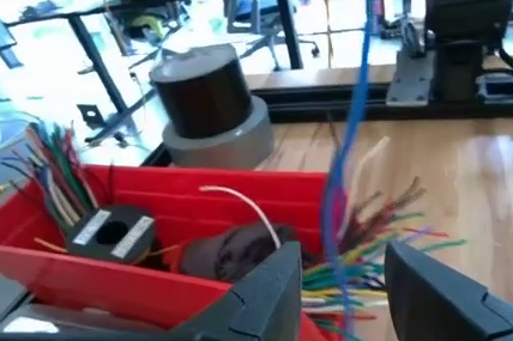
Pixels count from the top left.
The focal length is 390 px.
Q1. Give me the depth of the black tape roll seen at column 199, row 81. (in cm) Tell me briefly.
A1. About 40.4 cm.

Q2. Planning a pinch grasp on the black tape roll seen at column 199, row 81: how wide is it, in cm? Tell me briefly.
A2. 9.3 cm, roughly.

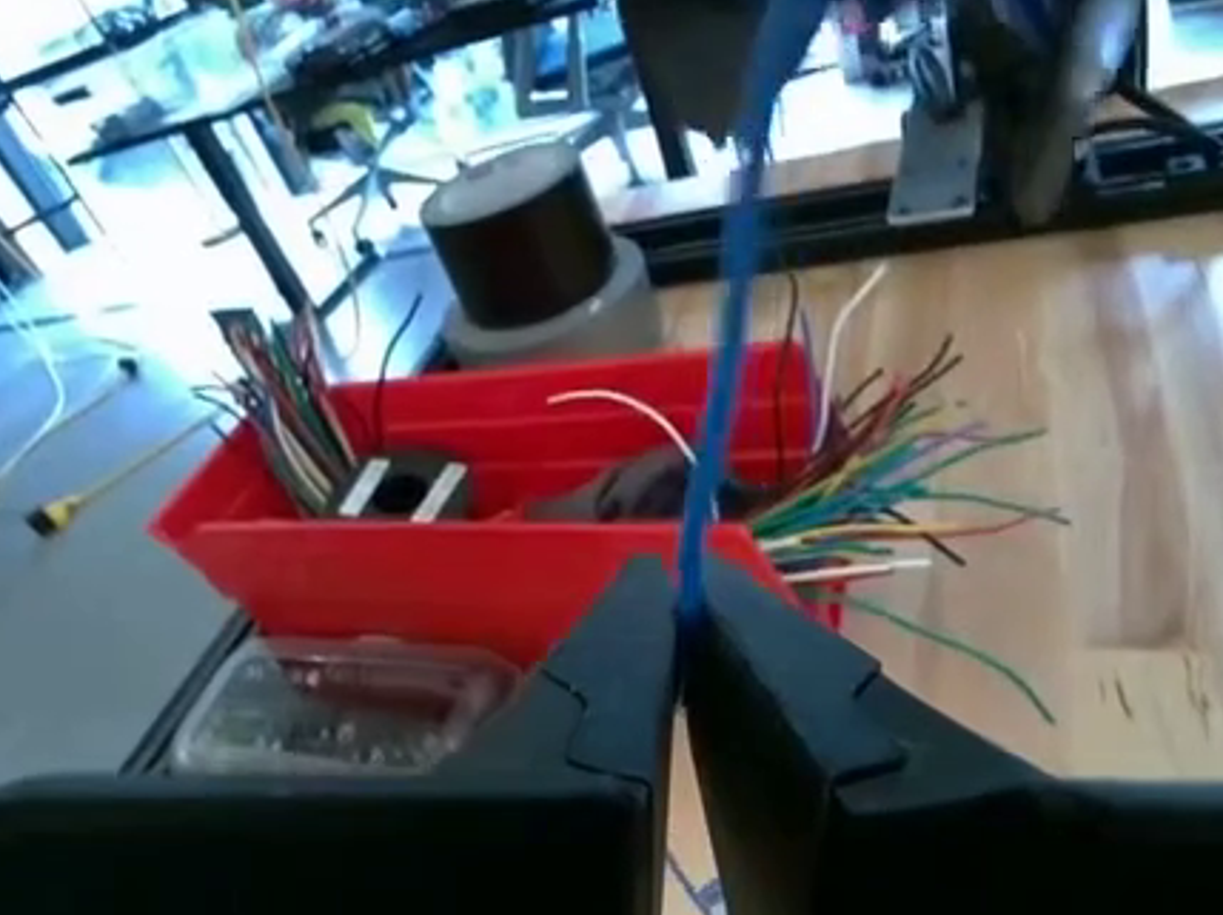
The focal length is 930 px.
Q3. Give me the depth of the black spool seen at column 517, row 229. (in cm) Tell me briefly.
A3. About 52.6 cm.

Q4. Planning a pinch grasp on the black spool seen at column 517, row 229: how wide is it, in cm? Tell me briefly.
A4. 9.7 cm, roughly.

